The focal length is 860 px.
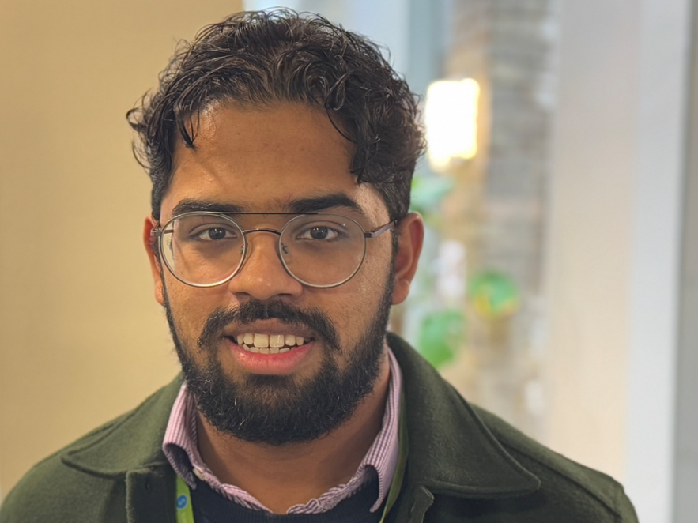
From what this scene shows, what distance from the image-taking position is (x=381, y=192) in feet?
3.54

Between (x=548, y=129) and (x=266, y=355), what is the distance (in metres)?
3.41

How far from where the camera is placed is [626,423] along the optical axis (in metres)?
2.98

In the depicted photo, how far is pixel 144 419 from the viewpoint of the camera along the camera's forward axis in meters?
1.17

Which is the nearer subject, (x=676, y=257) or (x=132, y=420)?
(x=132, y=420)

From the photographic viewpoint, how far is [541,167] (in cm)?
412

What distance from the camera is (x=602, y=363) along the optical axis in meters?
3.12

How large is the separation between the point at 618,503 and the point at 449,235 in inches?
129

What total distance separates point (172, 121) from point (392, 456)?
50 centimetres

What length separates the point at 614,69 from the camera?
10.1 ft

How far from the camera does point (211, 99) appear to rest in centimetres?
105

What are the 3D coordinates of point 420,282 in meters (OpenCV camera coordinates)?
(0.37, 0.11, 4.49)

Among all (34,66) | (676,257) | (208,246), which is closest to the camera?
(208,246)

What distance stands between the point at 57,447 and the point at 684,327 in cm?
211

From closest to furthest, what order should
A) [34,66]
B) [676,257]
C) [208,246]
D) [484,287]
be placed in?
[208,246] → [34,66] → [676,257] → [484,287]

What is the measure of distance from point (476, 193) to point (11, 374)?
294 cm

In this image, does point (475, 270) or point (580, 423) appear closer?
point (580, 423)

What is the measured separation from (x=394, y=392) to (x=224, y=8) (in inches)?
30.8

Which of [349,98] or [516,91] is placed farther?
[516,91]

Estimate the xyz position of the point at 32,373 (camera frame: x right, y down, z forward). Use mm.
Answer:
(-571, 202, 1506)

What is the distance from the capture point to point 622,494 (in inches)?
44.1

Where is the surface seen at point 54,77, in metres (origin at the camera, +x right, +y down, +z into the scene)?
(-0.52, -0.32, 1.47)

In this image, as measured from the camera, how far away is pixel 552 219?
11.6 ft
